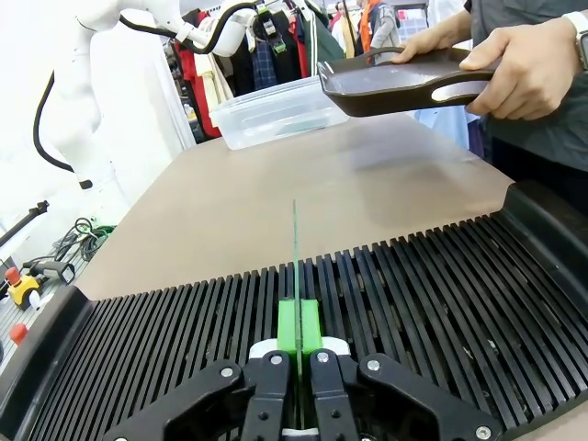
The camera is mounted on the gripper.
Of the surface at (169, 76) and the surface at (152, 209), which sits deeper in the scene? Return JSON.
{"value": "surface at (169, 76)"}
Please tell me the depth of the surface at (95, 386) as seen from the camera. Report lengths in centimeters. Return JSON.
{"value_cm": 19.8}
Can you estimate how far the surface at (152, 209) is from the surface at (220, 44) in centimeters? Return JSON.
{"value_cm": 52.6}
Find how much deeper the surface at (220, 44) is than the surface at (265, 414) in this image. Report lengths in centimeters. Return JSON.
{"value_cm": 70.7}
